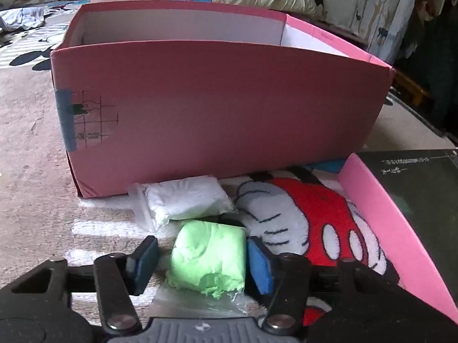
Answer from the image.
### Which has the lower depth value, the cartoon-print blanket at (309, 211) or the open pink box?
The open pink box

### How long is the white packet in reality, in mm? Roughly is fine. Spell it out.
Sixty millimetres

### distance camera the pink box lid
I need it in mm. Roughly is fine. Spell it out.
One hundred sixty-three millimetres

